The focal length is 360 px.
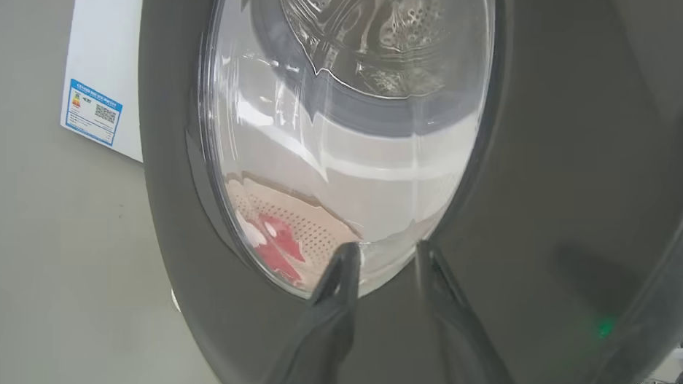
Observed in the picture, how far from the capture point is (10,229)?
1.775 ft

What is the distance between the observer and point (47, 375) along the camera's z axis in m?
0.49

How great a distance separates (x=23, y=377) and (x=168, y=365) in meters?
0.17

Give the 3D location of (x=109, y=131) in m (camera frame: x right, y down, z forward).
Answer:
(-0.342, -0.090, 0.565)

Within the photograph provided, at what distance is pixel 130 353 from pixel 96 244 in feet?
0.59

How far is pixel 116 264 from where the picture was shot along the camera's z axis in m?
0.60

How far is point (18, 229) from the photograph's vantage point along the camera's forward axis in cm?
54.6

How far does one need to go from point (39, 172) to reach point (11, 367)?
288 millimetres

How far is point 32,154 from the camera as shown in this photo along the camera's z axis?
0.60 metres

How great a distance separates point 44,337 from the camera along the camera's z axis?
0.50 meters

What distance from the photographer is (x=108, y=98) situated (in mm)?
517

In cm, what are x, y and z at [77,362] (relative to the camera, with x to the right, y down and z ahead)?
(-35.6, 23.2, 51.2)

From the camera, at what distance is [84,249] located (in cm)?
58.5

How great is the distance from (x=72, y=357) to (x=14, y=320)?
86 millimetres

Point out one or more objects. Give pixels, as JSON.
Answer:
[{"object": "blue label", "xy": [92, 112]}]
